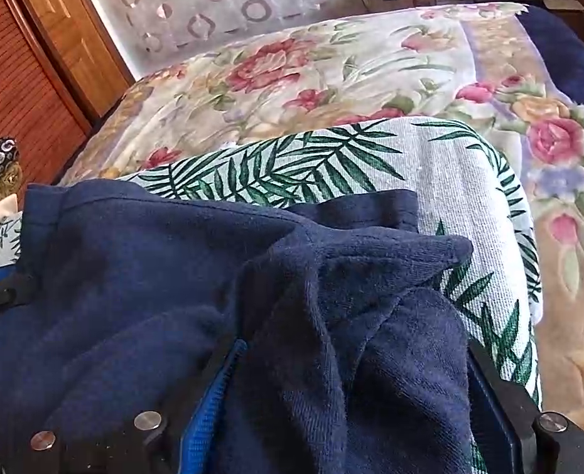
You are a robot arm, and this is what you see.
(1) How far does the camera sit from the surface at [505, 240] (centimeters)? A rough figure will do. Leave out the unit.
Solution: 19
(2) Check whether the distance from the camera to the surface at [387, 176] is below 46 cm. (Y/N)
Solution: Y.
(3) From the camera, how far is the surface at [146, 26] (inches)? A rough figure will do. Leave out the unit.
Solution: 72
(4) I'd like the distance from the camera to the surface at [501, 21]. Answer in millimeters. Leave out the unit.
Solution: 843
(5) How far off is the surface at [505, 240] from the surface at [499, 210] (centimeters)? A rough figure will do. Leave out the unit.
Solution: 2
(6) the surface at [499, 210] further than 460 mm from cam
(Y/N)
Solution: N.
